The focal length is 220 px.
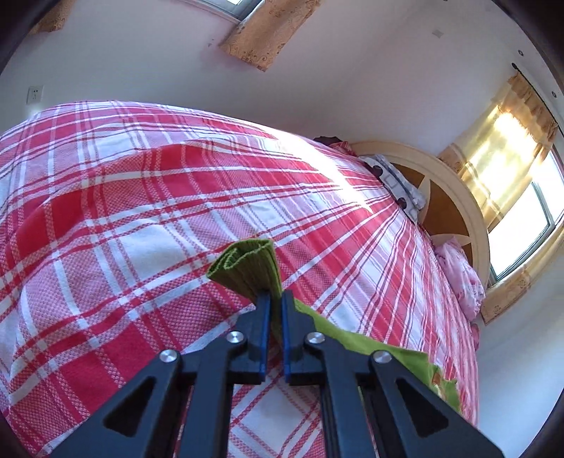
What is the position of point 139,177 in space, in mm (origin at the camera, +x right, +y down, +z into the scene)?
(-130, -61, 171)

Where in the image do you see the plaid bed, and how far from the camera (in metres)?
(141,197), 0.166 metres

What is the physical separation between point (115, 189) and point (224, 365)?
17.6cm

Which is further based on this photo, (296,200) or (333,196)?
(333,196)

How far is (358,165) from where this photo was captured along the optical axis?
108.8 centimetres

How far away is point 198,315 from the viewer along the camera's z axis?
14.1 cm

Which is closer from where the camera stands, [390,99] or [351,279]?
[351,279]

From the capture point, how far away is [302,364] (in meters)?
0.067

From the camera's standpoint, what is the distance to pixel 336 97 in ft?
5.445

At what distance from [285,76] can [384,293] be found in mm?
1480

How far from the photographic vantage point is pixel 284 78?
118.4 centimetres

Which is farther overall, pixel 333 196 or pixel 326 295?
pixel 333 196

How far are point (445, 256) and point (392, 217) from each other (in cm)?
74.5

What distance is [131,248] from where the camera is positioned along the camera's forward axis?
0.137m

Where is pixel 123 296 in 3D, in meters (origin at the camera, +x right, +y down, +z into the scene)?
(-0.103, 0.037, 0.116)

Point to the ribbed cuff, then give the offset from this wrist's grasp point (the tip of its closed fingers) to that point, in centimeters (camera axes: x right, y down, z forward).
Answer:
(249, 270), offset (-1.5, -1.8, -0.8)

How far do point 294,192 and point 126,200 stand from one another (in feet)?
0.855

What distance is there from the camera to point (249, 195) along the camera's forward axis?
266 millimetres

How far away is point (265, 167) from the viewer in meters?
0.346
